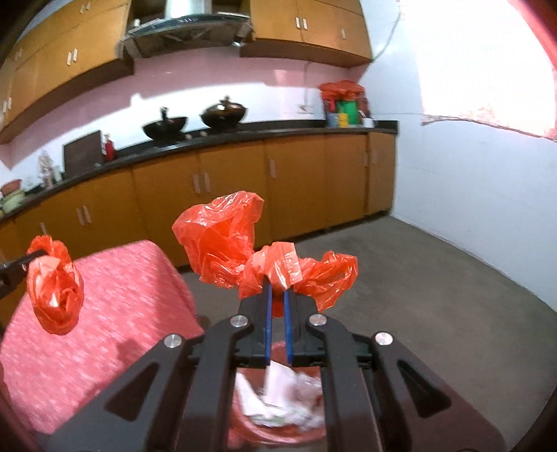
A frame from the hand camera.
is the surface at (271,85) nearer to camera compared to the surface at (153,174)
No.
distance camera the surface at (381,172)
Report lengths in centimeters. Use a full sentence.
The distance between the lens and the surface at (381,172) is 154 cm.
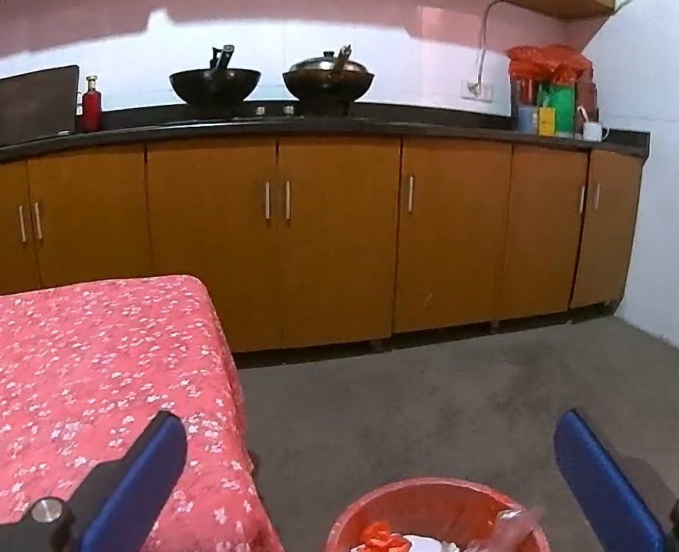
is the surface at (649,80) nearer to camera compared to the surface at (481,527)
No.
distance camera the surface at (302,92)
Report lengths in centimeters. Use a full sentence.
The distance between the lens and the surface at (302,92) is 145 cm.
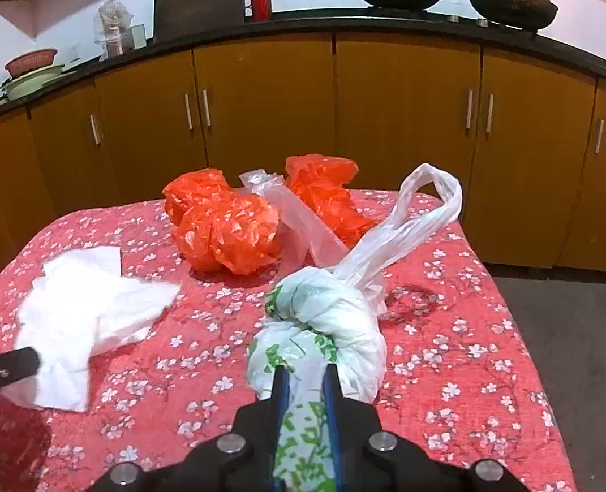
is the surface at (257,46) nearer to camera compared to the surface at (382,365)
No.
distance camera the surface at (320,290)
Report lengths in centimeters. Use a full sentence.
The distance between the lens and the surface at (320,290) is 16 cm.
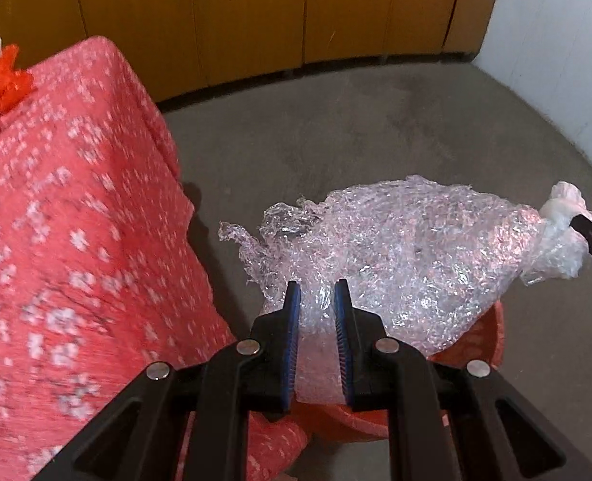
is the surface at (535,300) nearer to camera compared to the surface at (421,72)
Yes.
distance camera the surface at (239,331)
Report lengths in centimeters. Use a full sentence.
The distance between the lens and the surface at (239,331) is 59 cm.
